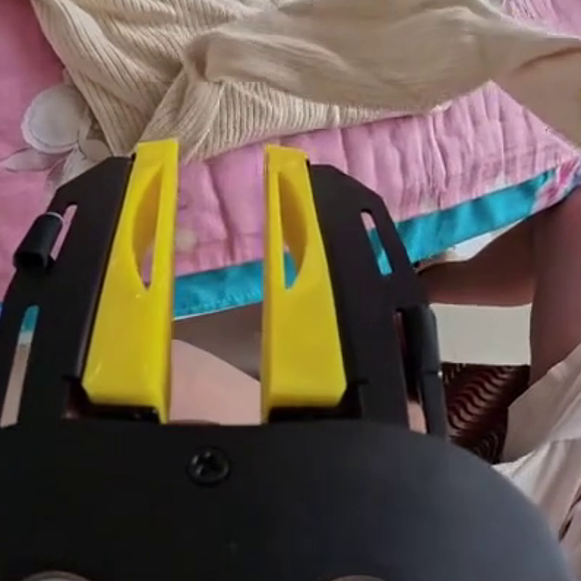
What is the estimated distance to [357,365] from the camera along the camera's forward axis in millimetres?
77

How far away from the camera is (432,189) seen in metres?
0.389

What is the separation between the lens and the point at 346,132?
0.336m

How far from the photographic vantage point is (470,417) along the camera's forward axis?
52.8cm

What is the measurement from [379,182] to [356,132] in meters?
0.049

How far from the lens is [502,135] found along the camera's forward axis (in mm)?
427

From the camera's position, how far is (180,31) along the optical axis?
26.0cm

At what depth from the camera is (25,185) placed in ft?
0.761

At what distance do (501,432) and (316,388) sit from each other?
0.530 m

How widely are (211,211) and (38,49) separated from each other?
7.05 inches

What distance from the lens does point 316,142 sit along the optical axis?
323 millimetres

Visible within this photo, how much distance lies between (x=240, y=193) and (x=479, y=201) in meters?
0.311

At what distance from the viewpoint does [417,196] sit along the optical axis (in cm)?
38.3

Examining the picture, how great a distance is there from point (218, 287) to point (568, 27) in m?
0.719

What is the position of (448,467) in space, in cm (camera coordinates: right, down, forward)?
(2.5, 2.9, 6.3)

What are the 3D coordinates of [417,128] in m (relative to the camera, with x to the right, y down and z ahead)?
(0.128, -0.148, 0.370)

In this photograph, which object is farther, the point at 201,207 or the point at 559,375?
the point at 559,375

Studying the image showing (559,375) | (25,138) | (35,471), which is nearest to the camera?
(35,471)

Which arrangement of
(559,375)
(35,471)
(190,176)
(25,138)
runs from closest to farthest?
1. (35,471)
2. (25,138)
3. (190,176)
4. (559,375)

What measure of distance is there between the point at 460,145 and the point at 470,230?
0.123 metres

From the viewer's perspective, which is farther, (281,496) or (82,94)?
(82,94)

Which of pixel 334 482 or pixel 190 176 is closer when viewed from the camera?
pixel 334 482

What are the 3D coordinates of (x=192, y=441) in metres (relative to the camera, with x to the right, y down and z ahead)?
(-0.013, 0.023, 0.059)
